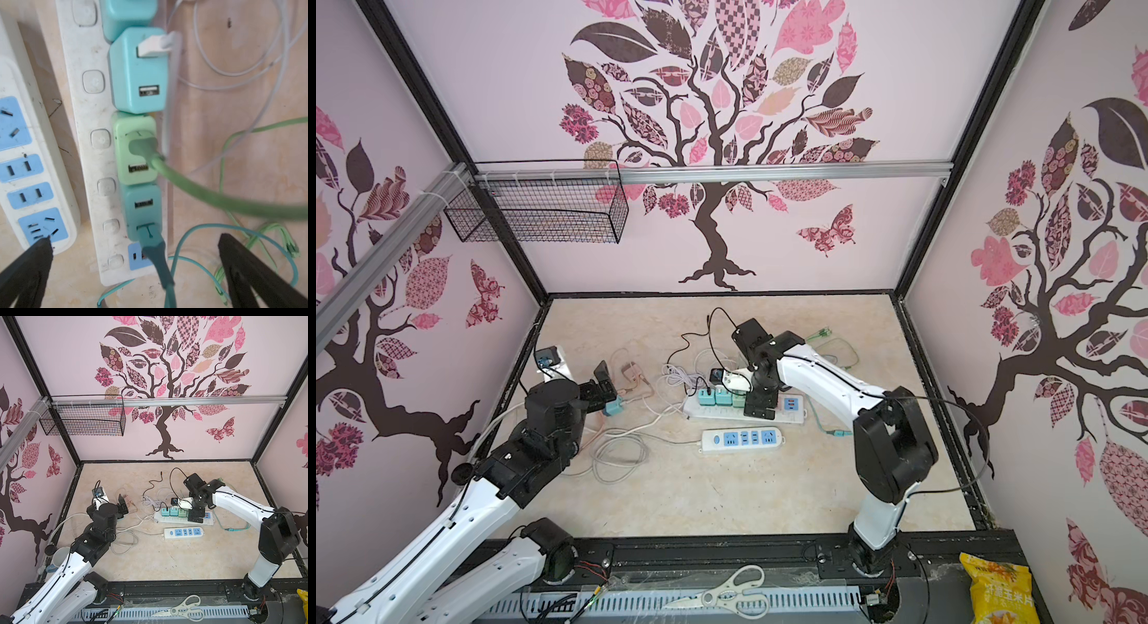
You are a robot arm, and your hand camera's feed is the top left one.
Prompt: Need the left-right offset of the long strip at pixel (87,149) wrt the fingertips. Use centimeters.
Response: 3.7 cm to the left.

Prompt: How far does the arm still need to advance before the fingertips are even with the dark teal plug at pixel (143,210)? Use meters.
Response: ~0.023 m.

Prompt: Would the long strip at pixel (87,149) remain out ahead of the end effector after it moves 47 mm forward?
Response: Yep.

